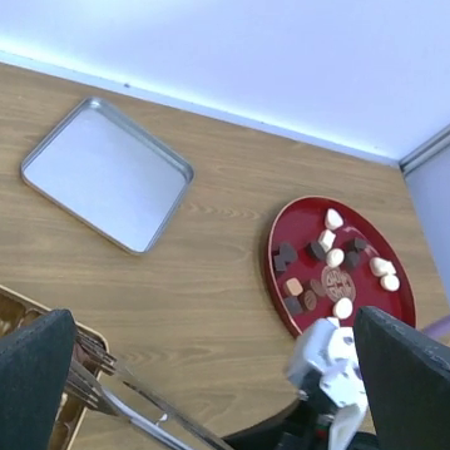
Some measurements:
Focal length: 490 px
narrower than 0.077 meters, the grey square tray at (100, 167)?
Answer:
no
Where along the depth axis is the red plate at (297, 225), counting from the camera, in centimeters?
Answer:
It's 78.5 centimeters away.
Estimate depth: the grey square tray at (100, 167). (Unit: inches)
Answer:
Approximately 25.4 inches.
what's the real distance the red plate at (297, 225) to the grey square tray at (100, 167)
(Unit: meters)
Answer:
Approximately 0.322 meters.
